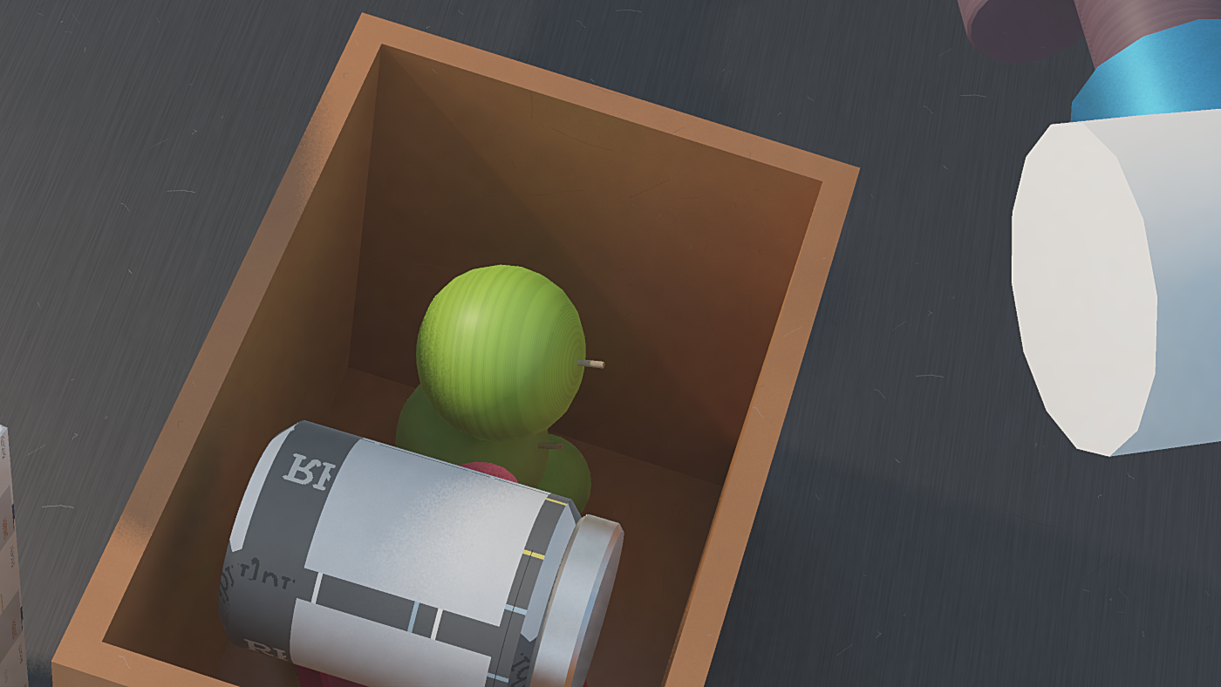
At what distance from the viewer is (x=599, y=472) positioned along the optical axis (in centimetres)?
116.9

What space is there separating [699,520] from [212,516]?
268mm

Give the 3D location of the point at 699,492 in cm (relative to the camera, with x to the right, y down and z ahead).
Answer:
(3.9, 6.6, 117.1)

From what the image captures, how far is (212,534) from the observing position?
98.1 centimetres

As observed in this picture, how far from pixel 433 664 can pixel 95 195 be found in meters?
0.43

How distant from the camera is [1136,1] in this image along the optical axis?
34.18 inches

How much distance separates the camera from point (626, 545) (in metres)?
1.15

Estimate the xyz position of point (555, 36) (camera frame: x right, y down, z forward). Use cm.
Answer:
(-2.7, -15.3, 131.9)

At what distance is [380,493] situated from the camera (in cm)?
88.0

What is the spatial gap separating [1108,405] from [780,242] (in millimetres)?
248

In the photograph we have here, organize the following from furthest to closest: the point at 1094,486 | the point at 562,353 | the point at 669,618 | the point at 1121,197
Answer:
the point at 1094,486
the point at 669,618
the point at 562,353
the point at 1121,197

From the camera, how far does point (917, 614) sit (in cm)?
115.3

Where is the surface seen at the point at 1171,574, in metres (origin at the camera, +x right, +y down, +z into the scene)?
(0.251, 0.104, 1.184)

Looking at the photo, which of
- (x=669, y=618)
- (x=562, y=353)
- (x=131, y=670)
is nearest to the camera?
(x=131, y=670)

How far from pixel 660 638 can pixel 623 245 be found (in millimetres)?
177

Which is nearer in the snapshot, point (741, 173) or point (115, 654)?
point (115, 654)

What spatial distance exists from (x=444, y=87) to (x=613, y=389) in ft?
0.60

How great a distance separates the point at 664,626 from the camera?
3.703ft

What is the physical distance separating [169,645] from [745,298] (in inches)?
10.64

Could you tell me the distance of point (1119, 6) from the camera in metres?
0.87

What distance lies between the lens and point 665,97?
51.41 inches

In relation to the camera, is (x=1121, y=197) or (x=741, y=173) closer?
(x=1121, y=197)
